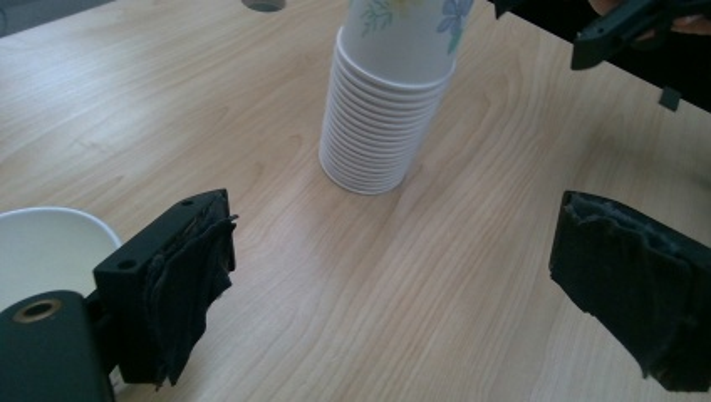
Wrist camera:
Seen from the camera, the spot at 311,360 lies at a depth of 0.202 metres.
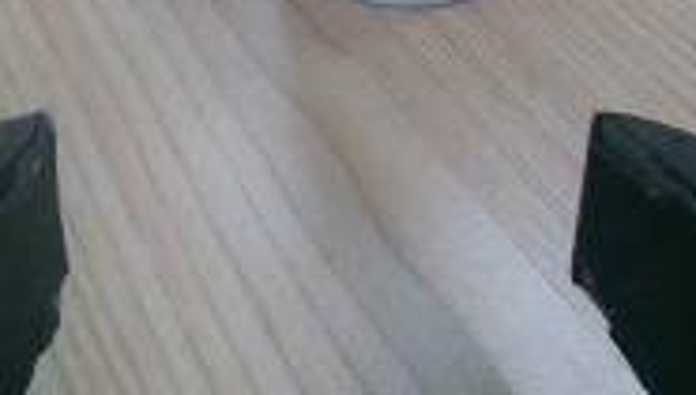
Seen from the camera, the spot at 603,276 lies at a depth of 0.102 metres.
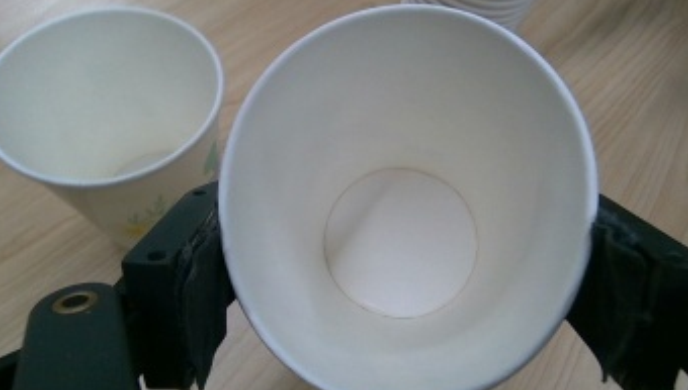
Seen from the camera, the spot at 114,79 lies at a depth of 0.172 metres.
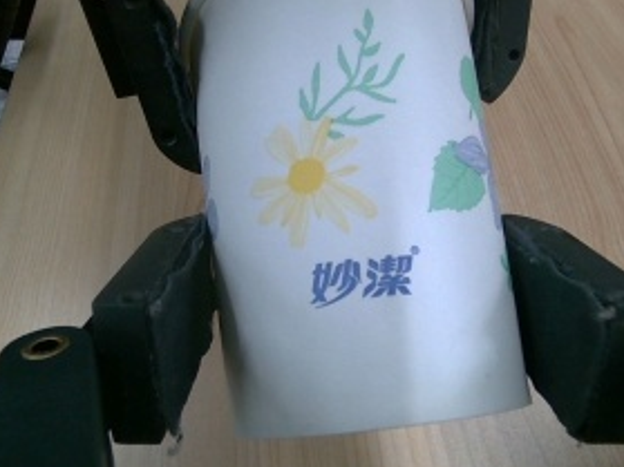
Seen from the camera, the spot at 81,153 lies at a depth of 0.270 metres.
